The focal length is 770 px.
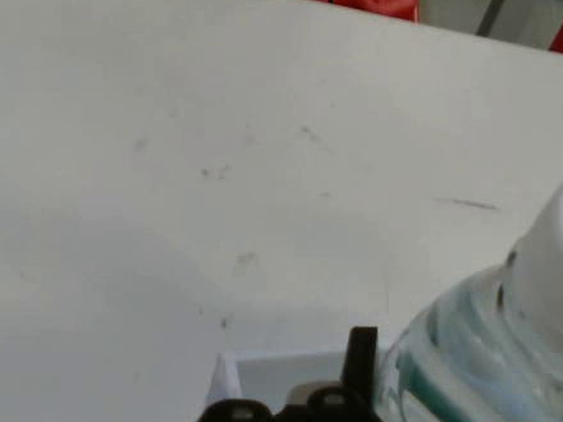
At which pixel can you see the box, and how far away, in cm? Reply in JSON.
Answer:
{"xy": [265, 371], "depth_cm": 25.6}

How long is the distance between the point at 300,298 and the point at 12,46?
0.715 ft

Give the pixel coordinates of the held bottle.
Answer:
[493,397]

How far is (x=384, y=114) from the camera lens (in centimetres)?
46.9

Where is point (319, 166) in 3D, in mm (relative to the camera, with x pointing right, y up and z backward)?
(21, 25, -429)

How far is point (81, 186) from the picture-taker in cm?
38.8

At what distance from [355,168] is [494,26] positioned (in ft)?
2.690

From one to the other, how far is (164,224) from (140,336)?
0.212ft

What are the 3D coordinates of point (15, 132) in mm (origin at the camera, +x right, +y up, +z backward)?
(-133, 39, -403)

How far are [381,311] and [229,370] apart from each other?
141mm

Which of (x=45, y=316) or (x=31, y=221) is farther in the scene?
(x=31, y=221)

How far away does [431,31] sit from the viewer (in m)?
0.533

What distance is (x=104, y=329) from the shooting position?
339mm

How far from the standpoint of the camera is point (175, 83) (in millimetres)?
450

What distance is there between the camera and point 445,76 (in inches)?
19.87

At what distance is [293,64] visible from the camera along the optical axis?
48.1cm

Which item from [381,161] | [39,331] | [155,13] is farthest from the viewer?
[155,13]

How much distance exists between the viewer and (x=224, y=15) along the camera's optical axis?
49.8cm

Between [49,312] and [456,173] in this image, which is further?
[456,173]
